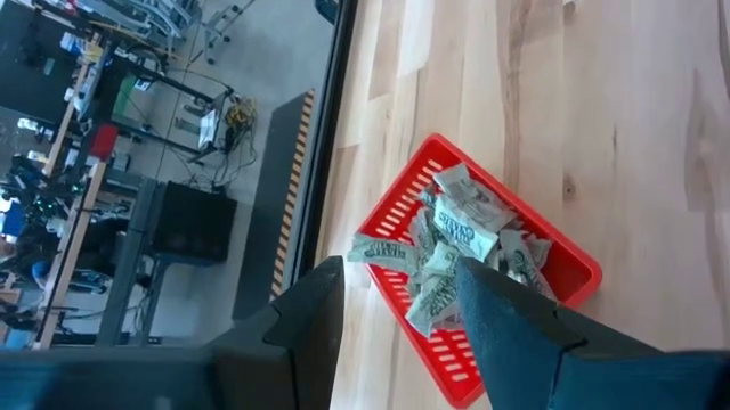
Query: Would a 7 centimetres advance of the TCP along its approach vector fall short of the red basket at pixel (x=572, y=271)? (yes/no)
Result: Yes.
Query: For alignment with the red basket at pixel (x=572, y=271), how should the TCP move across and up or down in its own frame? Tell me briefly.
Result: Move 4.6 inches to the right and 2.4 inches down.
